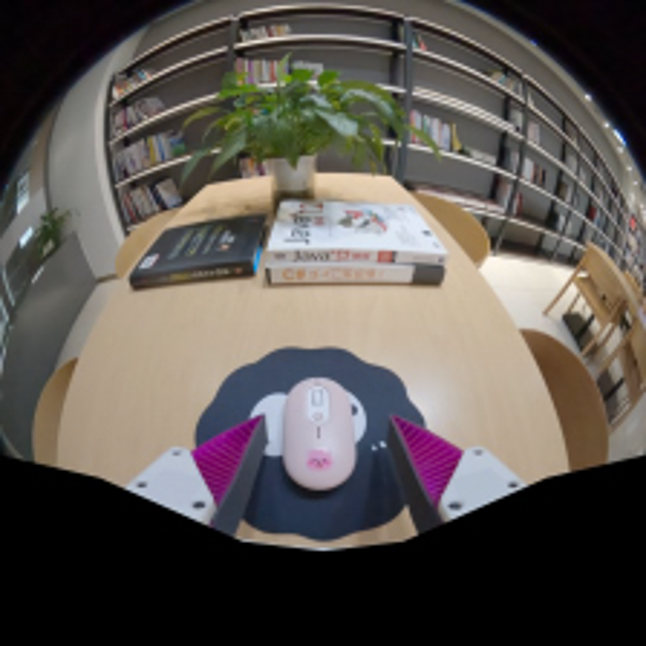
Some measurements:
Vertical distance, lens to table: 22.9cm.
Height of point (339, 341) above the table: 0.0cm.
